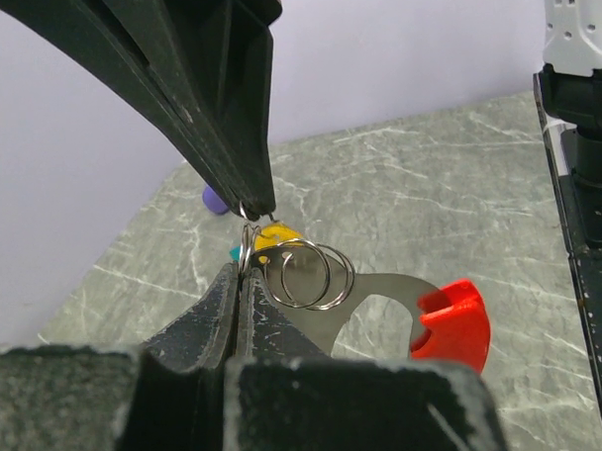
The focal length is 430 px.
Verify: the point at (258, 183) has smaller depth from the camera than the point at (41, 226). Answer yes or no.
yes
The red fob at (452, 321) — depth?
Maybe 15.5 cm.
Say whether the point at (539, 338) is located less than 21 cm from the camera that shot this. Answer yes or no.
no
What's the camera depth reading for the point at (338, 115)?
82.3 cm.
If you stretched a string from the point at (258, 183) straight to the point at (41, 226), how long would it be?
Around 66.7 cm.
